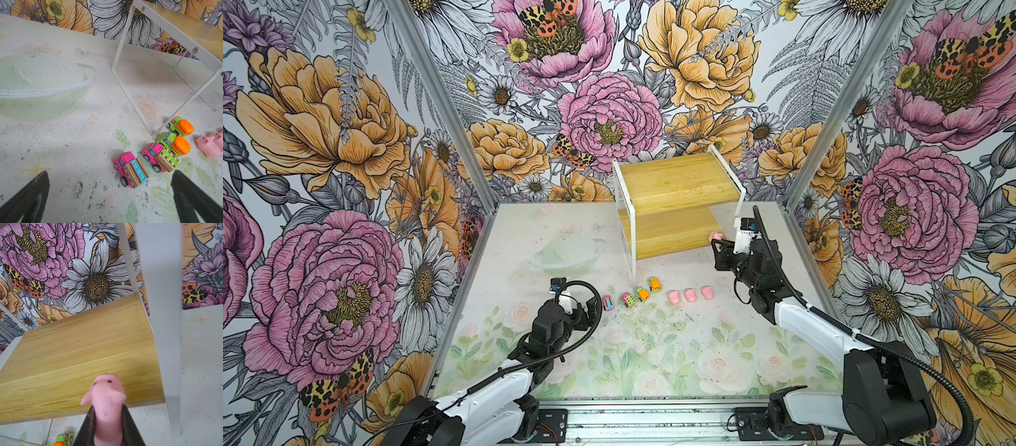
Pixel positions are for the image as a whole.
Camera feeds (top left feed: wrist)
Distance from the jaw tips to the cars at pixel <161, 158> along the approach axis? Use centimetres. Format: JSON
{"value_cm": 8.1}
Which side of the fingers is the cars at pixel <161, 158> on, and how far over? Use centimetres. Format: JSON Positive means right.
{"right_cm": 8.1}
